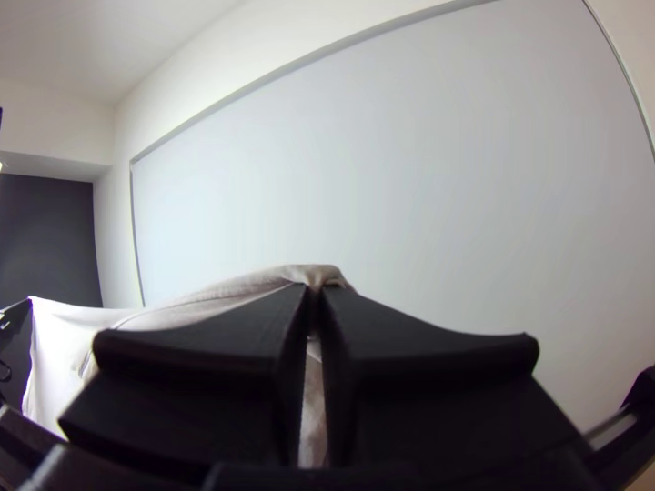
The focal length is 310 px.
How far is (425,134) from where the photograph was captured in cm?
65.1

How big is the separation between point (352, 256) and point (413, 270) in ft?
0.499

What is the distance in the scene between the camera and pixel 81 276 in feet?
4.698

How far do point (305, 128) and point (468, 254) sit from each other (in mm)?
520

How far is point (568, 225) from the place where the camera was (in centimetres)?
52.9

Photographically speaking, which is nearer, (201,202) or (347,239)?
(347,239)

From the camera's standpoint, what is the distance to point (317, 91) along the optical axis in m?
0.769

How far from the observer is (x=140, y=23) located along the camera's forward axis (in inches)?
35.14

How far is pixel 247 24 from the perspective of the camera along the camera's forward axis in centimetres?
88.2

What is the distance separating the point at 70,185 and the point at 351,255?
70.51 inches

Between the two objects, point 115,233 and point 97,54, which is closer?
point 97,54

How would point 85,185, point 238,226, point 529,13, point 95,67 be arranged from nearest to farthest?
point 529,13, point 238,226, point 95,67, point 85,185

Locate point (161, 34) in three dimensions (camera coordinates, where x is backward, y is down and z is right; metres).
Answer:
(-0.994, -0.910, -0.732)

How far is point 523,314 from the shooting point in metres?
0.590

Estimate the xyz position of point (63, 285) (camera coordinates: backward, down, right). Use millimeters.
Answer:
(-1322, 295, -1514)

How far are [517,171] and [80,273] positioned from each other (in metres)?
2.084

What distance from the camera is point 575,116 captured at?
482 mm

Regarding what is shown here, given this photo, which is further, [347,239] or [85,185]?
[85,185]

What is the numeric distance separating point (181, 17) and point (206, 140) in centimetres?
61.4

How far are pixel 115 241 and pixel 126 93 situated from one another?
82.2cm

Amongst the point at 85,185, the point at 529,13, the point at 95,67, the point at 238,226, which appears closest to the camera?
the point at 529,13

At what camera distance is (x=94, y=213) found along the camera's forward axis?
1.519m

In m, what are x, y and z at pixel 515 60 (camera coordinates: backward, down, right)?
(-0.523, -0.403, 0.438)
